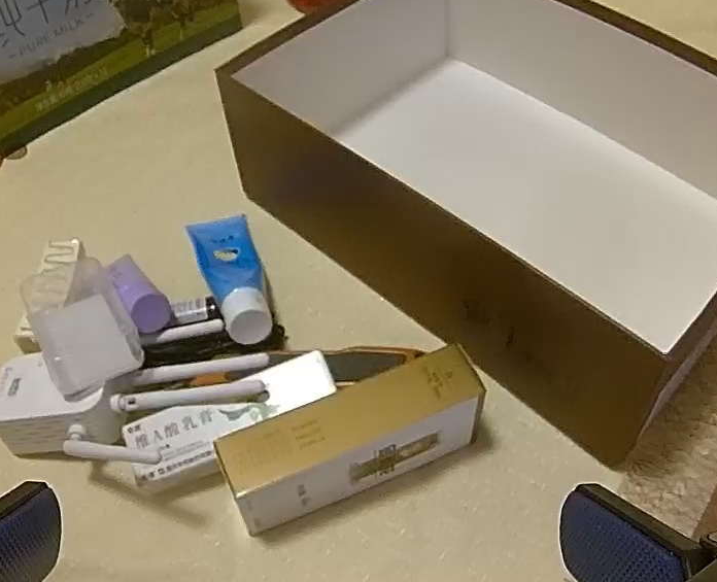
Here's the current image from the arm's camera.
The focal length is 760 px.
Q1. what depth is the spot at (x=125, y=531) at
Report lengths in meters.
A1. 0.421 m

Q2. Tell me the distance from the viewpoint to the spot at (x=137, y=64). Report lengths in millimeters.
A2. 681 mm

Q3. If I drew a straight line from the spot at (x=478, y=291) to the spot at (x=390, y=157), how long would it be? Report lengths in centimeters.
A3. 21.3 cm

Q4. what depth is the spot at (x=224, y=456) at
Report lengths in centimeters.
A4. 38.3 cm

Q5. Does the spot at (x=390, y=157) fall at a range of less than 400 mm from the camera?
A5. no

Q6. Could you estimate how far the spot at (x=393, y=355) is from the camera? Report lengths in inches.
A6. 18.3 in

